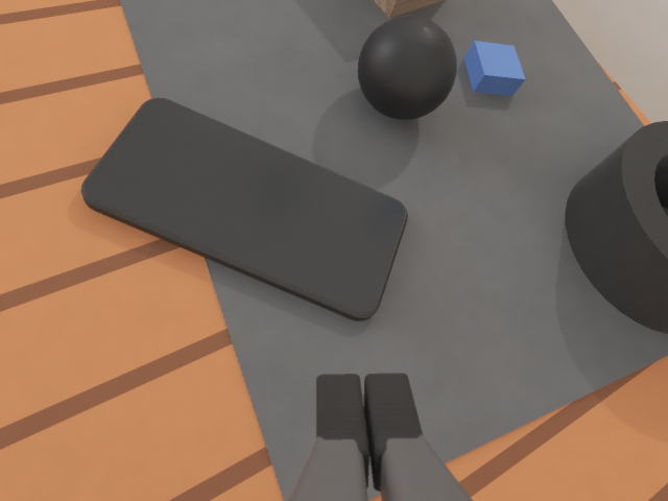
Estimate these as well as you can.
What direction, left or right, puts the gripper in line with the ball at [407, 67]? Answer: right
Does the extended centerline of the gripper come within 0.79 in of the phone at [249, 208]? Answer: no
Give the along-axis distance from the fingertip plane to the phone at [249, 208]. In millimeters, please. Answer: 147
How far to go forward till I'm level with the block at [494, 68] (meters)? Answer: 0.255
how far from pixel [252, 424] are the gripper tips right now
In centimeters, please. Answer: 11.6
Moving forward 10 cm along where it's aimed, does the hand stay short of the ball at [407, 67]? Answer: yes
